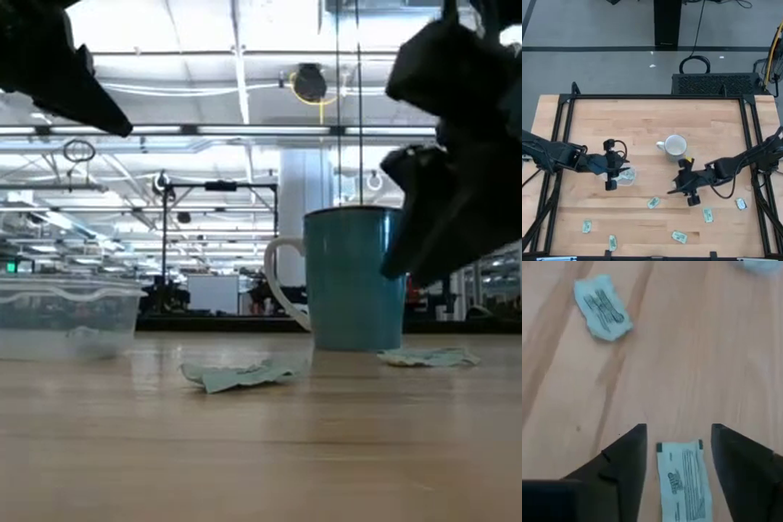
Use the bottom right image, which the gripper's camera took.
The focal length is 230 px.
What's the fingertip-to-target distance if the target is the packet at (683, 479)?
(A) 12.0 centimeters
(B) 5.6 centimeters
(B)
